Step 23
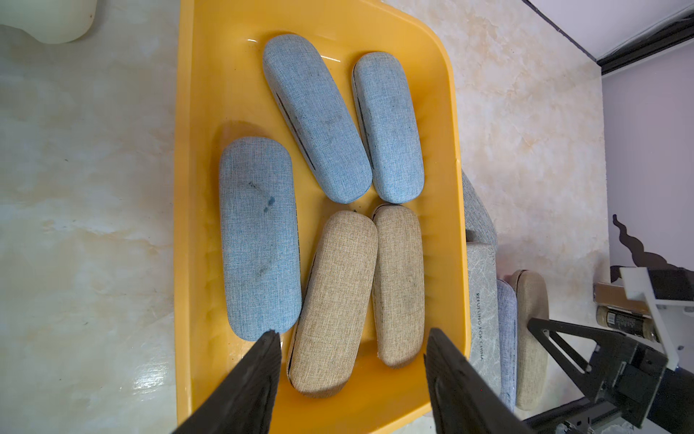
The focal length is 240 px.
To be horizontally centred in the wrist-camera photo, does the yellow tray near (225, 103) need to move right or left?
right
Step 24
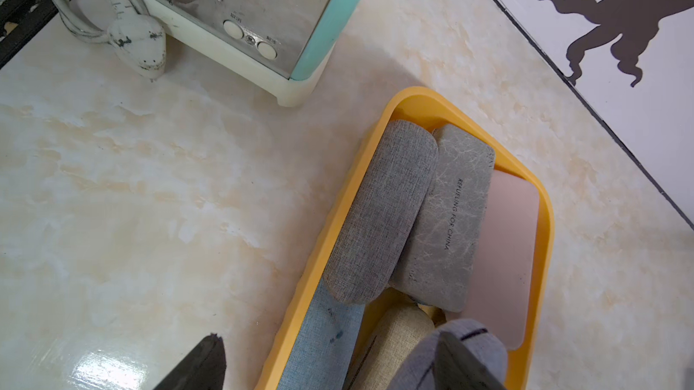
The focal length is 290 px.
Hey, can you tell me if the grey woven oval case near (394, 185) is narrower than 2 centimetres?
no
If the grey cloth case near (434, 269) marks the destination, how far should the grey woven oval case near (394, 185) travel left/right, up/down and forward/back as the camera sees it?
right by 4 centimetres, down by 7 centimetres and forward by 1 centimetre
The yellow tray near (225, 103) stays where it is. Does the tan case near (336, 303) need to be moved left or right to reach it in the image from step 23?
left
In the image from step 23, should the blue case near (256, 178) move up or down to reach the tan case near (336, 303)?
down
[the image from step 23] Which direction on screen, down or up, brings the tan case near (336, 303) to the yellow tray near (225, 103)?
up
